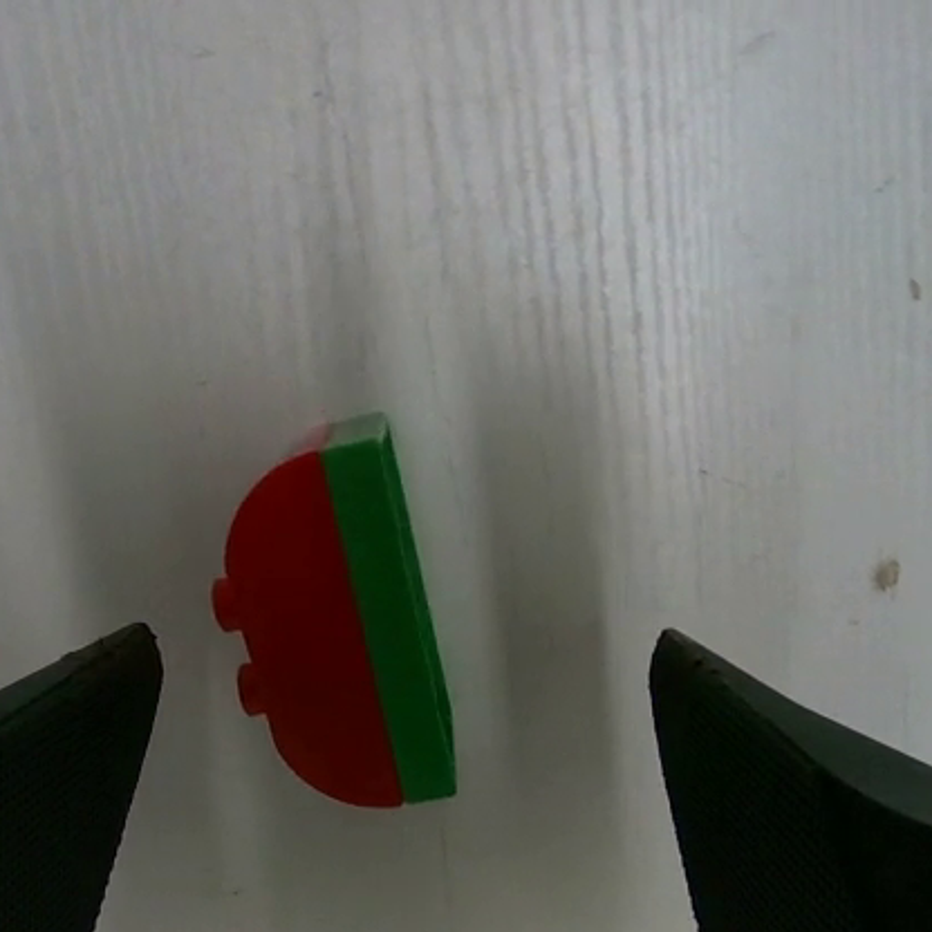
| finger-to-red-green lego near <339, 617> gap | 0.015 metres |
